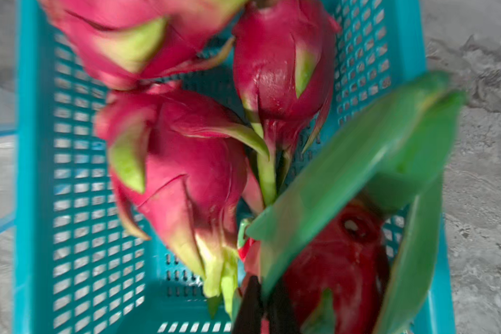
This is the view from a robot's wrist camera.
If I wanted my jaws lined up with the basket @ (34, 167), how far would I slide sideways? 15.6cm to the left
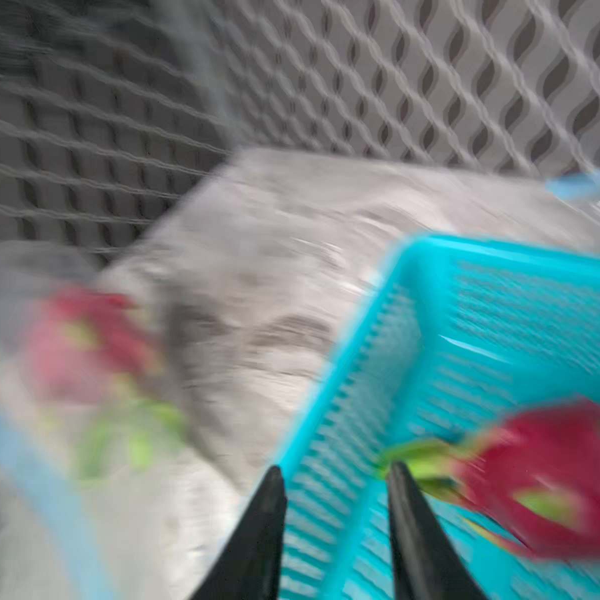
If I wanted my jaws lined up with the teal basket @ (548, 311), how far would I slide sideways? 17.3cm to the right
